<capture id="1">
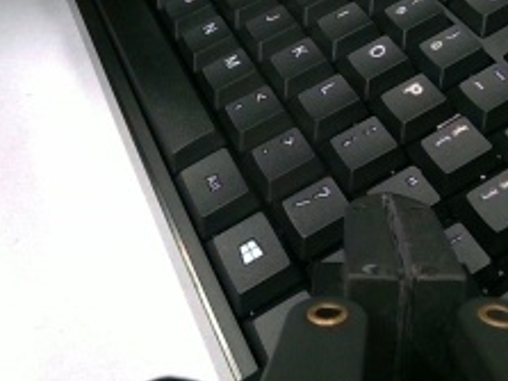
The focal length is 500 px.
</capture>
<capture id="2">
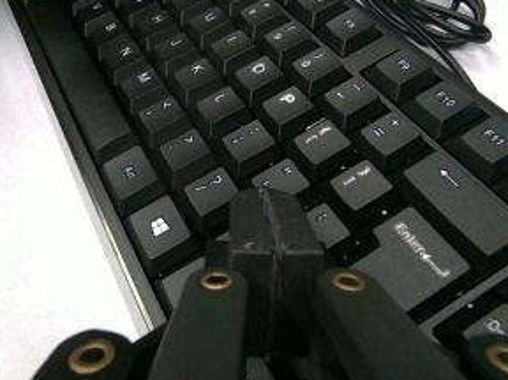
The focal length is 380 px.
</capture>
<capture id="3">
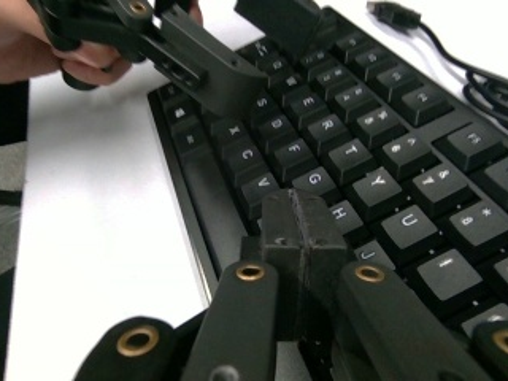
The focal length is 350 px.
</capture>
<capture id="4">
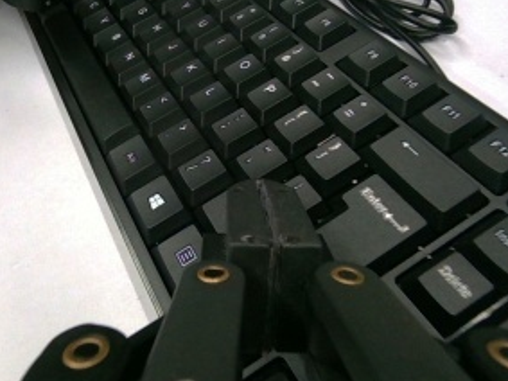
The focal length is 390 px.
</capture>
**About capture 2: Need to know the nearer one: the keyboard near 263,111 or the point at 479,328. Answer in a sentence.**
Measured from the camera, the closer of the keyboard near 263,111 and the point at 479,328 is the point at 479,328.

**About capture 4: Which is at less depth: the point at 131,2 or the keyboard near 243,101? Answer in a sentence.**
Of the two, the point at 131,2 and the keyboard near 243,101, the one nearest the camera is the keyboard near 243,101.

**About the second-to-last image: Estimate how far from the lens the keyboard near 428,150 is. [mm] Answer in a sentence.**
The z-distance from the camera to the keyboard near 428,150 is 130 mm.

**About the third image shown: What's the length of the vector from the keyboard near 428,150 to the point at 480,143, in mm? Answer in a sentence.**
distance from the keyboard near 428,150 to the point at 480,143 is roughly 18 mm

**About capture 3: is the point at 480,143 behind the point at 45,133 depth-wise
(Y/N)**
N

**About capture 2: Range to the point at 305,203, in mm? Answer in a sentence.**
Looking through the camera, the point at 305,203 is about 118 mm away.

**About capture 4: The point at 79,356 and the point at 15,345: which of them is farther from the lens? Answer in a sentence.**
Depth comparison of the point at 79,356 and the point at 15,345: the farther is the point at 15,345.

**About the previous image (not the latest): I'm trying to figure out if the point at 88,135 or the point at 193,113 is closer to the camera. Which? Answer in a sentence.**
Looking at the point at 88,135 and the point at 193,113, the camera sits closer to the point at 193,113.

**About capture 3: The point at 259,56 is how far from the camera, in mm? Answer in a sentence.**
The point at 259,56 has a depth from the camera of 197 mm.

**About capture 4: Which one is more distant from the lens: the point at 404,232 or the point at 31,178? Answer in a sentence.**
When the point at 404,232 and the point at 31,178 are compared by camera distance, the farther is the point at 31,178.

